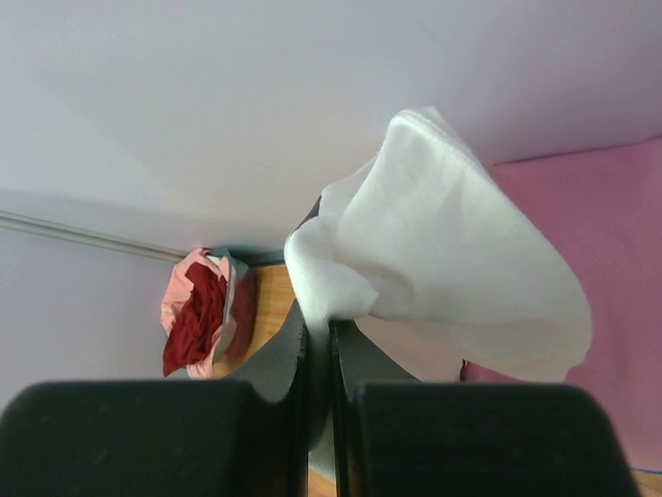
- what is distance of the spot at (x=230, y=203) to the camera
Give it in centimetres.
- Depth: 54.7 cm.
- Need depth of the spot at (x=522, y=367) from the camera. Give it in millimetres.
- Its depth is about 170 mm.
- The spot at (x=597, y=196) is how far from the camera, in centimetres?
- Close to 27.7 cm.
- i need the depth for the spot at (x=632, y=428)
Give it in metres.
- Its depth is about 0.229 m.
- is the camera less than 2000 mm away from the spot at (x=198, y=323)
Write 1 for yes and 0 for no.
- 1
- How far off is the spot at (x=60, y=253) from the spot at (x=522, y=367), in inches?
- ~39.8 in
